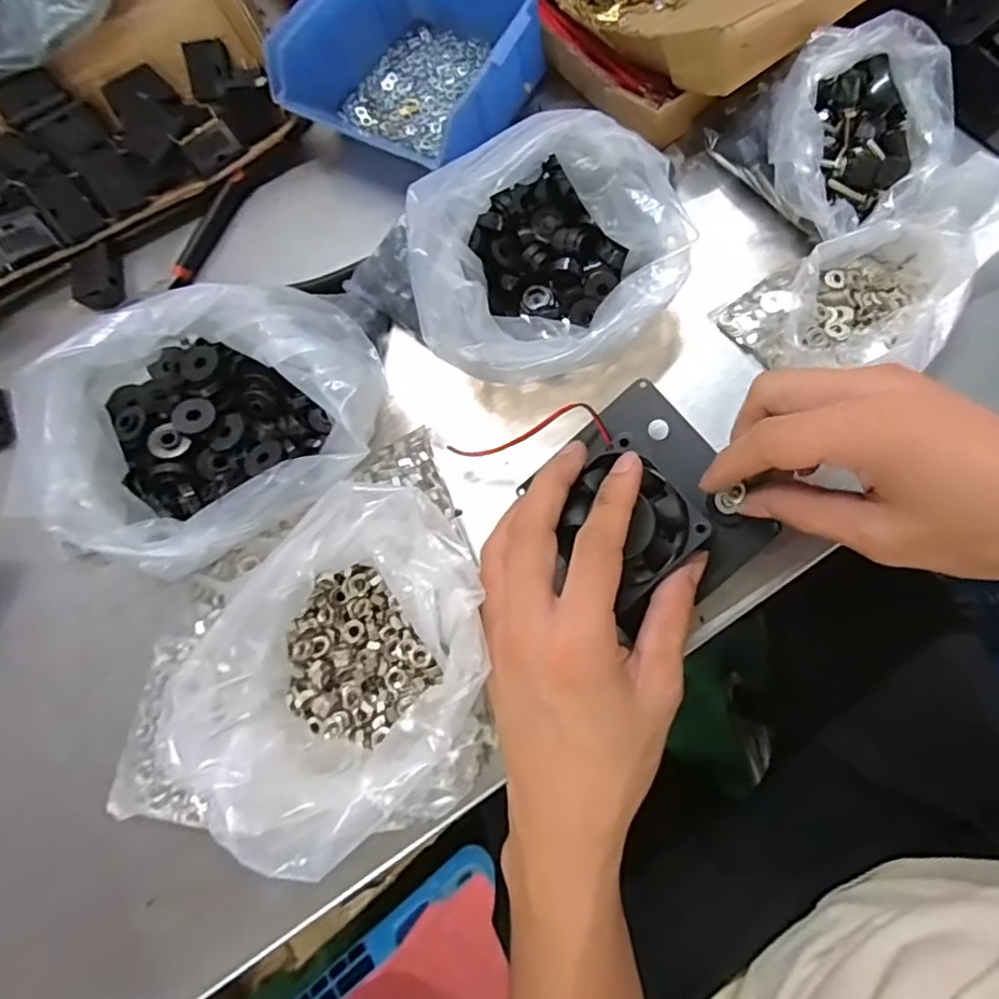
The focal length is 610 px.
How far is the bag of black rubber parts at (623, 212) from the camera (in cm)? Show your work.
Edge pixels: (405, 237), (696, 237)
Physical size ≈ 15.0 cm
Size in pixels = 696 - 405 = 291 px
Distance = focal length * physical size / size in pixels = 610 * 15.0 / 291 = 31.4 cm
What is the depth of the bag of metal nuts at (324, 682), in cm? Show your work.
Edge pixels: (421, 430), (109, 812)
Physical size ≈ 21.4 cm
Size in pixels = sqrt((421 - 109)^2 + (812 - 430)^2) = 493 px
Distance = focal length * physical size / size in pixels = 610 * 21.4 / 493 = 26.5 cm
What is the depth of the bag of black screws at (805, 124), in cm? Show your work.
Edge pixels: (830, 28), (830, 239)
Physical size ≈ 11.7 cm
Size in pixels = 239 - 28 = 211 px
Distance = focal length * physical size / size in pixels = 610 * 11.7 / 211 = 33.8 cm
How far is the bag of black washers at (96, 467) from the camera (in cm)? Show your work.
Edge pixels: (11, 396), (386, 396)
Physical size ≈ 17.9 cm
Size in pixels = 386 - 11 = 375 px
Distance = focal length * physical size / size in pixels = 610 * 17.9 / 375 = 29.1 cm
